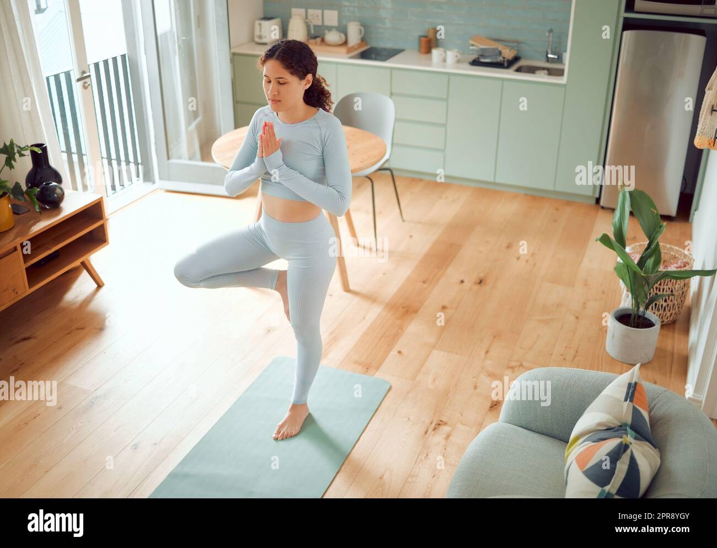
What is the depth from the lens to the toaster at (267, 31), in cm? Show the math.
Edge pixels: (253, 31), (282, 31)
Actual span across the line of sight ≈ 23.1 cm
Span in pixels = 282 − 253 = 29 px
Focal length ≈ 720 px
Depth = focal length × actual span ÷ span in pixels = 720 × 23.1 ÷ 29 = 573.5 cm
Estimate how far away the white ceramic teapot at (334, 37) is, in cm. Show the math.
Edge pixels: (323, 37), (346, 37)
Actual span across the line of sight ≈ 17.7 cm
Span in pixels = 346 − 323 = 23 px
Depth = focal length × actual span ÷ span in pixels = 720 × 17.7 ÷ 23 = 554.1 cm
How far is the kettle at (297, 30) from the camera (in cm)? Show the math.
Edge pixels: (297, 15), (297, 40)
Actual span across the line of sight ≈ 20.1 cm
Span in pixels = 40 − 15 = 25 px
Depth = focal length × actual span ÷ span in pixels = 720 × 20.1 ÷ 25 = 578.9 cm
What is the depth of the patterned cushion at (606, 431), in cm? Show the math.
Edge pixels: (637, 364), (637, 498)
Actual span across the line of sight ≈ 35.4 cm
Span in pixels = 498 − 364 = 134 px
Depth = focal length × actual span ÷ span in pixels = 720 × 35.4 ÷ 134 = 190.2 cm
